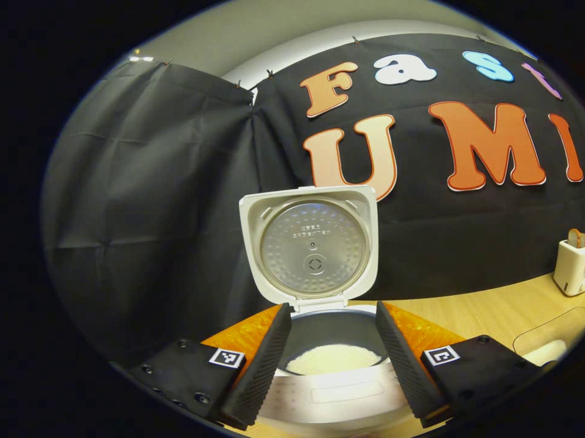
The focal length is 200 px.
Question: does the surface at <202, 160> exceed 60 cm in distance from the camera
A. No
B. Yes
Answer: B. Yes

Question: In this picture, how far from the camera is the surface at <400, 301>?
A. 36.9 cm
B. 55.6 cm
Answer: B. 55.6 cm

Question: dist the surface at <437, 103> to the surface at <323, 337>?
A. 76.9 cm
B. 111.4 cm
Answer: A. 76.9 cm

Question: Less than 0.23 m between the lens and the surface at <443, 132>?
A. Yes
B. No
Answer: B. No

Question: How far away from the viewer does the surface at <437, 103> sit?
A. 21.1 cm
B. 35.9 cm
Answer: B. 35.9 cm

